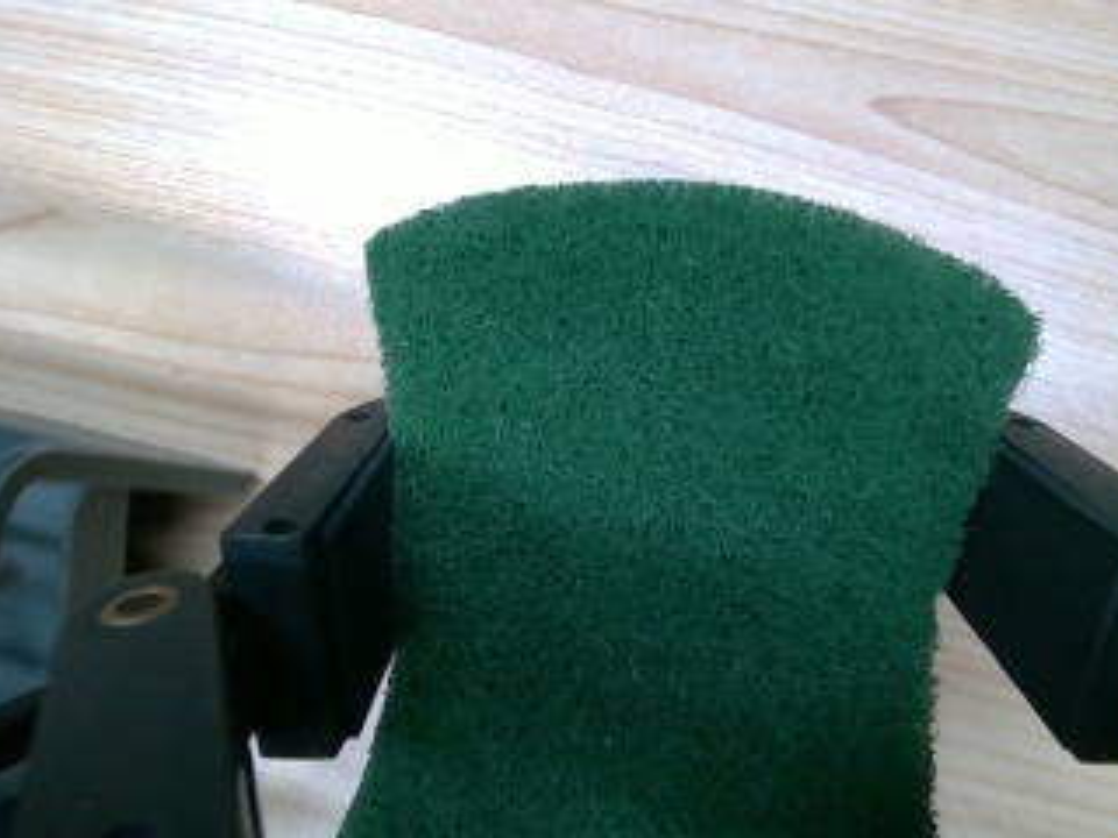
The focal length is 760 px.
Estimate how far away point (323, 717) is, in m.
0.069
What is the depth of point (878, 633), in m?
0.075
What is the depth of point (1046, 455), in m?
0.081
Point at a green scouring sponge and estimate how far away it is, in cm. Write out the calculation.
Pixel: (703, 375)
Edge pixels: (399, 503), (961, 527)
Apparent size = sqrt((961 - 399)^2 + (527 - 503)^2) = 563 px
Actual size ≈ 5.8 cm
Distance = focal length * actual size / apparent size = 760 * 5.8 / 563 = 7.8 cm
